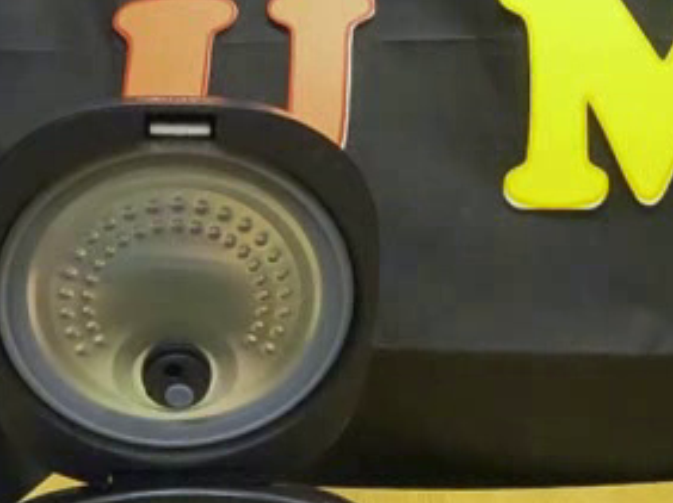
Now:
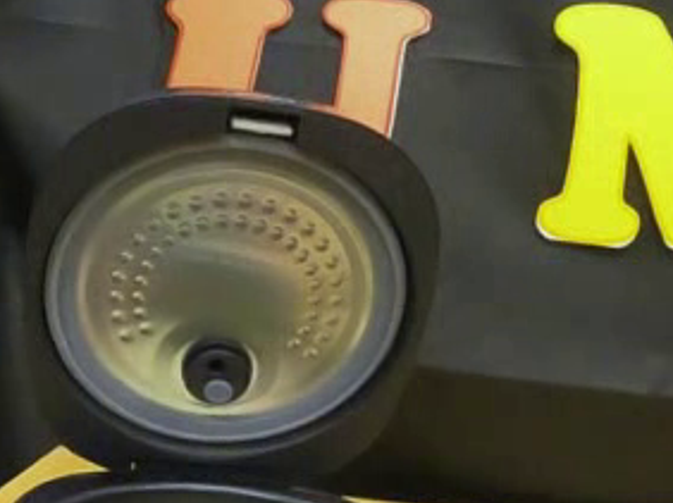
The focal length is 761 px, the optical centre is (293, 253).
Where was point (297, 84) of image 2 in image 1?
[247, 83]
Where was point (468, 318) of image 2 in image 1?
[443, 296]
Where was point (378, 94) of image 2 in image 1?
[331, 83]
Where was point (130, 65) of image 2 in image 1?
[84, 83]
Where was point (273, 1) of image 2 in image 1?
[217, 3]
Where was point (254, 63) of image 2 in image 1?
[204, 67]
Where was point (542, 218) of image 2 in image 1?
[510, 187]
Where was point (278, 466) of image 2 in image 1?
[251, 463]
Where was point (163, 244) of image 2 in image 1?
[105, 256]
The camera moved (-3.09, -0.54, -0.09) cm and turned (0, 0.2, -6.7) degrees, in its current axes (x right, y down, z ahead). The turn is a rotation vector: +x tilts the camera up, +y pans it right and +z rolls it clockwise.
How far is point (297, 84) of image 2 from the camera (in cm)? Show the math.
In image 1: (247, 83)
Lens distortion: too large to triangulate
Depth ≈ 82.3 cm
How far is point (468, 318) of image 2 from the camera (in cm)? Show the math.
In image 1: (443, 296)
Lens distortion: too large to triangulate
Depth ≈ 75.6 cm
